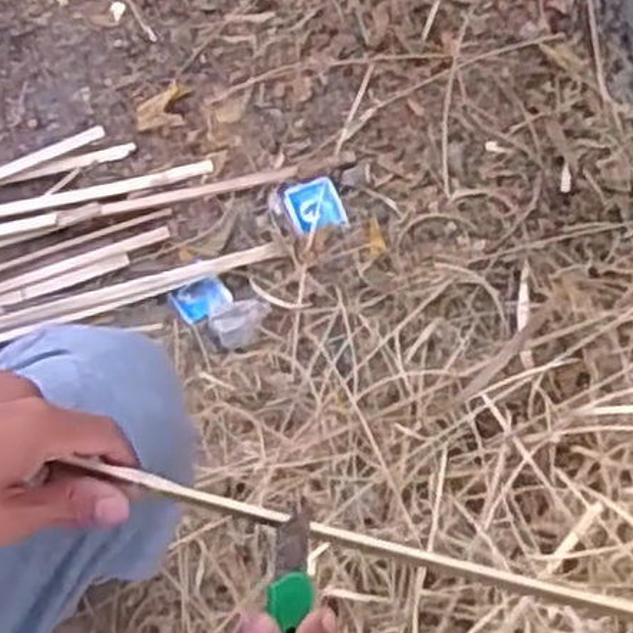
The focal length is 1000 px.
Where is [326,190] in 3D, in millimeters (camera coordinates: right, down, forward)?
(11, -143, 1140)

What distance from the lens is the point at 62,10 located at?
3.917ft

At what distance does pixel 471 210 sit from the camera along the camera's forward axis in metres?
1.135

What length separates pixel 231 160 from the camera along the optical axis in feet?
3.775

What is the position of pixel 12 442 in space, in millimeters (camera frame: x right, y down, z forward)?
(-137, 57, 441)

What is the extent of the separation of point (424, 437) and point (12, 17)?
27.52 inches

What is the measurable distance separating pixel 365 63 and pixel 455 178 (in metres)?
0.179

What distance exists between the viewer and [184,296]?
109.5 cm

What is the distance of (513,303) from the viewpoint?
1100mm

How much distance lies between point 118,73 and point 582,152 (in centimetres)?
55.0

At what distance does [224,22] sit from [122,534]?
0.798 metres

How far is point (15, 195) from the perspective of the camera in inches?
43.52

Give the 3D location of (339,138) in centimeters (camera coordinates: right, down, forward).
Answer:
(2.6, -20.6, 116.1)

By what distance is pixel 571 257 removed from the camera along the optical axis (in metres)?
1.135

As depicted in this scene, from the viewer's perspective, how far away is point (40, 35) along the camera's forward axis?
1183mm

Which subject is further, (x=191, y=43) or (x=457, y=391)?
(x=191, y=43)

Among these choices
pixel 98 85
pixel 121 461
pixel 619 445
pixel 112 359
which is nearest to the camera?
pixel 121 461

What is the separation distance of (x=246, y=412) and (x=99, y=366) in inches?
19.54

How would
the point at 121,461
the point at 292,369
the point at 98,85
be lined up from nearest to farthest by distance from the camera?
the point at 121,461, the point at 292,369, the point at 98,85

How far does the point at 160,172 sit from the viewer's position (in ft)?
3.747

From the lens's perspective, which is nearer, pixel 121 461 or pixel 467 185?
pixel 121 461

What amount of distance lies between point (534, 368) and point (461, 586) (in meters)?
0.230
